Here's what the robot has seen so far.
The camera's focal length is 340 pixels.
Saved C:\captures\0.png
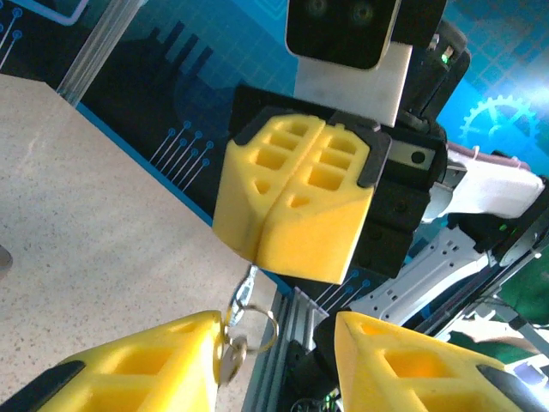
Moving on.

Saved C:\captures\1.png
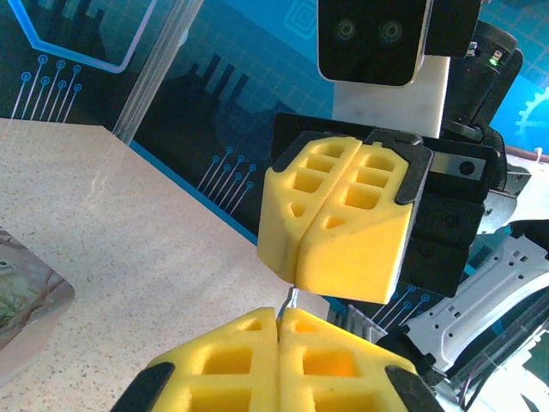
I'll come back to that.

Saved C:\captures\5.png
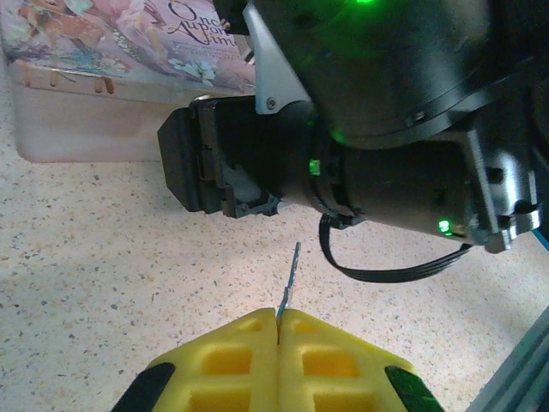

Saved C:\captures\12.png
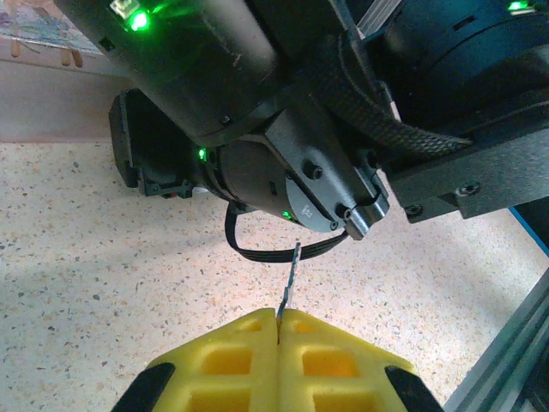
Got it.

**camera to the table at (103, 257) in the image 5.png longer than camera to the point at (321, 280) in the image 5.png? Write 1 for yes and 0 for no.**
0

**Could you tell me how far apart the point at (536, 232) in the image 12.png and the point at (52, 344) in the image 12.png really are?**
about 82.1 centimetres

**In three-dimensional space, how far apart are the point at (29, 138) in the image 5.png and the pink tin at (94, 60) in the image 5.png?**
about 7.3 centimetres

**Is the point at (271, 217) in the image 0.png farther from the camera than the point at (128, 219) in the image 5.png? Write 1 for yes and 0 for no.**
0

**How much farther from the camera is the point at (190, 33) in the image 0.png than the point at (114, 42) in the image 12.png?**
67.3 centimetres

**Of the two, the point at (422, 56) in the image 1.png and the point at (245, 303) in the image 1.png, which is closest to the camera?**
the point at (422, 56) in the image 1.png

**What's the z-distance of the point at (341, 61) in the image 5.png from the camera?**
about 7.9 centimetres

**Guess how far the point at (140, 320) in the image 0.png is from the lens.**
about 41.7 centimetres

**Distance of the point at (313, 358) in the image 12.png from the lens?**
about 7.2 centimetres

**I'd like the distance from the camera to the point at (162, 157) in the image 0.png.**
about 82.7 centimetres

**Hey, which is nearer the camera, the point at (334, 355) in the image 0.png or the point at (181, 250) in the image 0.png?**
the point at (334, 355) in the image 0.png

